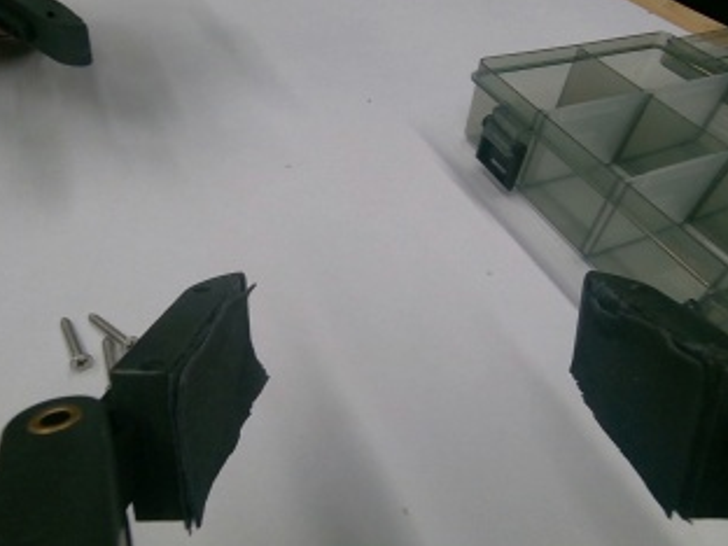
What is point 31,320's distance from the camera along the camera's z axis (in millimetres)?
178

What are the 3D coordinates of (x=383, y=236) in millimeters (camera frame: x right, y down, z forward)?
(9, -16, 218)

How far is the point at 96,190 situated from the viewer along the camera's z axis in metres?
0.226

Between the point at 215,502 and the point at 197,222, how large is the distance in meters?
0.117

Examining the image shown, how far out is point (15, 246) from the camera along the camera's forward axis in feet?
0.659

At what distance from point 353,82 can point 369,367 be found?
0.195m

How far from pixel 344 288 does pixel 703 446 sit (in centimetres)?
14.2

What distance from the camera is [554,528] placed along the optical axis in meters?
0.144

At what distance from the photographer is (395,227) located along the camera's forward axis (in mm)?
223

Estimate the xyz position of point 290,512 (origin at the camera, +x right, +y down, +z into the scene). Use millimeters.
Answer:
(-21, 67, 143)

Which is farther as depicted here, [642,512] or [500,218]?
[500,218]

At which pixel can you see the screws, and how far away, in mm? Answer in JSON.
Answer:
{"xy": [75, 346], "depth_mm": 171}

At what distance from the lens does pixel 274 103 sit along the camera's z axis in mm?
283

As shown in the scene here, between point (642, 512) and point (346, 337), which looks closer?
point (642, 512)

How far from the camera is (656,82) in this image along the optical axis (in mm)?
297

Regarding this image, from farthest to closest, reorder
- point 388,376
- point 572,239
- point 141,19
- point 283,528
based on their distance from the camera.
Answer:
point 141,19
point 572,239
point 388,376
point 283,528

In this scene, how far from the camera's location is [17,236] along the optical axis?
0.204 metres

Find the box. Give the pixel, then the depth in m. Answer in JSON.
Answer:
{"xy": [694, 169], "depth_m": 0.198}

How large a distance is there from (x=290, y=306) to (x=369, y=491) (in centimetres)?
7.3
